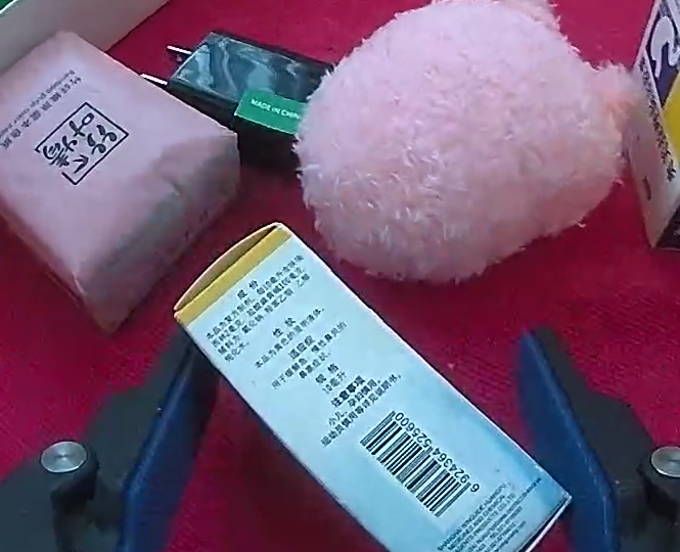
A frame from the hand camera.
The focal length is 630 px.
is the light-blue carton at (373, 428) nearer to camera compared to the pink plush at (456, 143)
True or false?
True

is point (333, 351) nearer to camera compared to point (17, 106)
True or false?
True

is point (397, 129) nearer to camera compared to point (311, 446)
True or false?
False

is point (390, 270) nearer to camera compared to point (301, 8)
True or false?
True

Estimate the camera's range to point (109, 171).
It's roughly 13.2cm from the lens.

